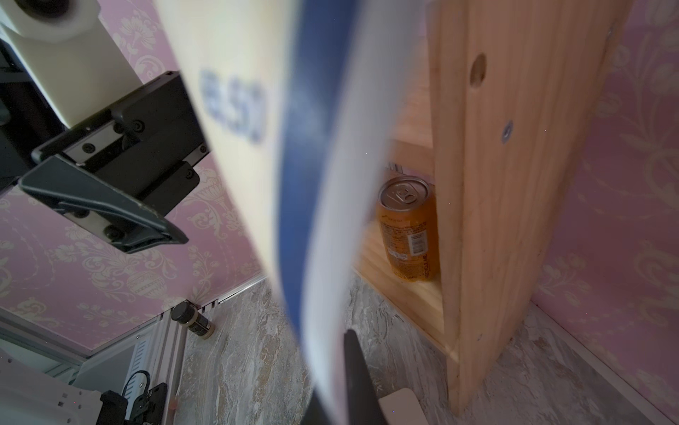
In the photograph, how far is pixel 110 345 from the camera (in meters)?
0.679

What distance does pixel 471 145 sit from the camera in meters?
0.099

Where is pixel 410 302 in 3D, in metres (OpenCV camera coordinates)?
(0.086, 0.105, 0.288)

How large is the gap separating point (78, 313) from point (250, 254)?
0.444 meters

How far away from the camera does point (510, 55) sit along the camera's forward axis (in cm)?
9.2

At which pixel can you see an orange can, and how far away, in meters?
[407, 227], 0.237 meters

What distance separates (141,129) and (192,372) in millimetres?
590

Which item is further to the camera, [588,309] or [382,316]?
[382,316]

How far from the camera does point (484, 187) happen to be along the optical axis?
120mm

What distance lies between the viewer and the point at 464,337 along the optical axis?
0.205m

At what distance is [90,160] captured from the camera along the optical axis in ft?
0.487

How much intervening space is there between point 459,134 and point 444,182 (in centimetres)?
2.5

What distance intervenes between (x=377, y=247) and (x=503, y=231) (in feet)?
0.681

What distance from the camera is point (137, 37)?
420mm

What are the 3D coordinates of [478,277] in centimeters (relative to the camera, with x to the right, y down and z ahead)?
(9.7, 4.5, 16.7)

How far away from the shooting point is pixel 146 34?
422 millimetres

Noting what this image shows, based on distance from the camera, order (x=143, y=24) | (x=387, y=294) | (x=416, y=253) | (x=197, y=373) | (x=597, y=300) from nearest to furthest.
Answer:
(x=416, y=253), (x=387, y=294), (x=597, y=300), (x=143, y=24), (x=197, y=373)

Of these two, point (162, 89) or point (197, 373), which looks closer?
point (162, 89)

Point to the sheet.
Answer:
(312, 184)
